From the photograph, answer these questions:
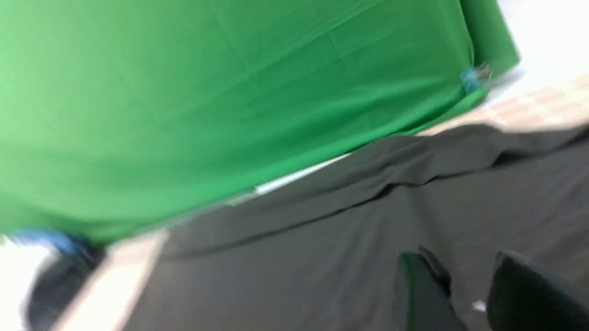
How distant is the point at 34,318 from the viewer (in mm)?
659

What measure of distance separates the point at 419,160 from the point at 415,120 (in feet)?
0.33

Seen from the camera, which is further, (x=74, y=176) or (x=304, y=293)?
(x=74, y=176)

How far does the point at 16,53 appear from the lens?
2.139 ft

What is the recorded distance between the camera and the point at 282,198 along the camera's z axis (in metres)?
0.64

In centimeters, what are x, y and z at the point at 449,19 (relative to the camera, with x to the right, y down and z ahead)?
(20.9, -22.0, 59.9)

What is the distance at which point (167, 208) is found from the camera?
0.76m

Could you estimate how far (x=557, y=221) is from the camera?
372 millimetres

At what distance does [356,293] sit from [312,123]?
1.066 feet

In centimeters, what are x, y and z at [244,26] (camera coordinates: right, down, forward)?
(-8.6, -21.3, 60.7)

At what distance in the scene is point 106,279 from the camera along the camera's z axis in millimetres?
674

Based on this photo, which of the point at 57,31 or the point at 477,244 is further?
the point at 57,31

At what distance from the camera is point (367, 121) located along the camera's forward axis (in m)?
0.65

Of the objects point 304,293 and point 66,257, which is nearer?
point 304,293

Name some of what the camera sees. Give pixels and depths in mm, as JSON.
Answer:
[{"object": "shirt", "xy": [299, 257], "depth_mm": 495}]

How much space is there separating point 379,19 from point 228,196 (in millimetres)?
379

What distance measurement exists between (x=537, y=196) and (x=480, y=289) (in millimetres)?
129

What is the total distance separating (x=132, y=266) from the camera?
0.67m
